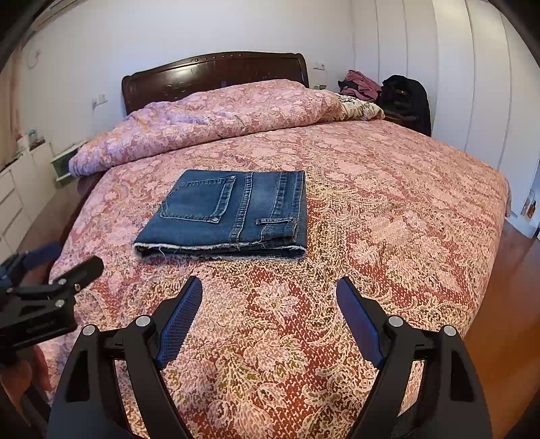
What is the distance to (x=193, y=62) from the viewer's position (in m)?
1.342

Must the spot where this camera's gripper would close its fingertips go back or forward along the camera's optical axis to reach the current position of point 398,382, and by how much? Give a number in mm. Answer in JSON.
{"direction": "back", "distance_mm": 88}

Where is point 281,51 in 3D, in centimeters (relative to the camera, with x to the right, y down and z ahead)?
(12.3, -183.4, 160.9)

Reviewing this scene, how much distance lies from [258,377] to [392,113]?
6.954 ft

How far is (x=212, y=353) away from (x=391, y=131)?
1.235 metres

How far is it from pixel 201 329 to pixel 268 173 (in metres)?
0.288

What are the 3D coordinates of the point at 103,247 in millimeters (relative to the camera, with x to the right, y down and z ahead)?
(-328, 41, 310)

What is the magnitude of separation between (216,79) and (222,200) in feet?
5.753

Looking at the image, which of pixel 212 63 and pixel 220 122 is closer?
pixel 220 122

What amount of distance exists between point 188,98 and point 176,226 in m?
1.437

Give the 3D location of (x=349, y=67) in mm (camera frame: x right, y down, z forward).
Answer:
(1031, -2074, 1988)

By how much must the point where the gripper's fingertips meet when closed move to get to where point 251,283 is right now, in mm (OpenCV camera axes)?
(-24, 34, 119)

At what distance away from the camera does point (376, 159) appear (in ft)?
1.871

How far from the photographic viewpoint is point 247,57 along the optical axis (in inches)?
59.12

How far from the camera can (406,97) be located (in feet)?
4.626

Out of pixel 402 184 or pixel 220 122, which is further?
pixel 220 122

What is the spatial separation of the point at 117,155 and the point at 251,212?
0.781 meters

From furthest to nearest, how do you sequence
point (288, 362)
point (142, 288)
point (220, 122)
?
point (220, 122)
point (142, 288)
point (288, 362)

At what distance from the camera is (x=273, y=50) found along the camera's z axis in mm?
1575

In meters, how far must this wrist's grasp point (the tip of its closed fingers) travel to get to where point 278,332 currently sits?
0.101

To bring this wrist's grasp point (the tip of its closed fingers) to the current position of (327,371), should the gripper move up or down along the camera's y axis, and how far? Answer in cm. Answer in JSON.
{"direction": "down", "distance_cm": 9.4}

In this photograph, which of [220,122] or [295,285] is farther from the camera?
[220,122]

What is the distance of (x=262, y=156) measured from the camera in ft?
1.966

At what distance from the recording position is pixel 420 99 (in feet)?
4.264

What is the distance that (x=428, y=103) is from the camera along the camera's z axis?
1.300 m

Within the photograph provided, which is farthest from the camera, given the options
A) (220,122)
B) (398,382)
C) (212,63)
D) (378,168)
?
(212,63)

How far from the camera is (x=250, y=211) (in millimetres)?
329
